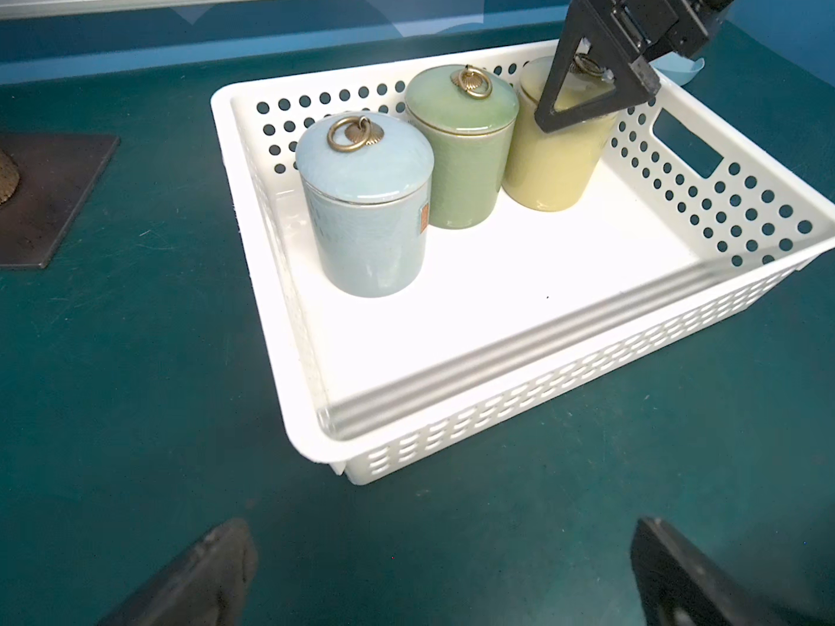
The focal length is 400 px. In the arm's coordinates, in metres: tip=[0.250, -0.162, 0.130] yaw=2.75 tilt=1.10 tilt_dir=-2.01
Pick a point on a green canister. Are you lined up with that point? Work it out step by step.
Green canister: at (460, 103)
Going straight down, the gripper lands at: (424, 569)
Gap right in the image ~ 0.014 m
Gap up in the image ~ 0.225 m
Image right, in the arm's axes = (cos(yaw), sin(yaw)) = (cos(2.75), sin(2.75)) = (-0.924, 0.382)
Image up, in the arm's axes = (-sin(yaw), cos(yaw)) = (-0.382, -0.924)
Move = gap right * image right + gap up * image up = 0.014 * (-0.924, 0.382) + 0.225 * (-0.382, -0.924) = (-0.099, -0.203) m
Target = tip + move = (0.250, -0.162) + (-0.099, -0.203) = (0.151, -0.365) m
Distance to move = sqrt((-0.099)**2 + (-0.203)**2) = 0.226 m
Lined up (within 0.02 m)? 0.226 >= 0.02, so no
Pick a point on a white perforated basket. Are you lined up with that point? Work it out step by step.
White perforated basket: at (543, 297)
Going straight down, the gripper lands at: (424, 569)
Gap right in the image ~ 0.081 m
Gap up in the image ~ 0.154 m
Image right, in the arm's axes = (cos(yaw), sin(yaw)) = (cos(2.75), sin(2.75)) = (-0.924, 0.382)
Image up, in the arm's axes = (-sin(yaw), cos(yaw)) = (-0.382, -0.924)
Move = gap right * image right + gap up * image up = 0.081 * (-0.924, 0.382) + 0.154 * (-0.382, -0.924) = (-0.134, -0.111) m
Target = tip + move = (0.250, -0.162) + (-0.134, -0.111) = (0.116, -0.273) m
Distance to move = sqrt((-0.134)**2 + (-0.111)**2) = 0.174 m
Lined up (within 0.02 m)? 0.174 >= 0.02, so no
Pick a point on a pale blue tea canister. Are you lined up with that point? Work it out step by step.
Pale blue tea canister: at (366, 162)
Going straight down, the gripper lands at: (424, 569)
Gap right in the image ~ -0.039 m
Gap up in the image ~ 0.166 m
Image right, in the arm's axes = (cos(yaw), sin(yaw)) = (cos(2.75), sin(2.75)) = (-0.924, 0.382)
Image up, in the arm's axes = (-sin(yaw), cos(yaw)) = (-0.382, -0.924)
Move = gap right * image right + gap up * image up = -0.039 * (-0.924, 0.382) + 0.166 * (-0.382, -0.924) = (-0.027, -0.168) m
Target = tip + move = (0.250, -0.162) + (-0.027, -0.168) = (0.223, -0.330) m
Distance to move = sqrt((-0.027)**2 + (-0.168)**2) = 0.170 m
Lined up (within 0.02 m)? 0.170 >= 0.02, so no
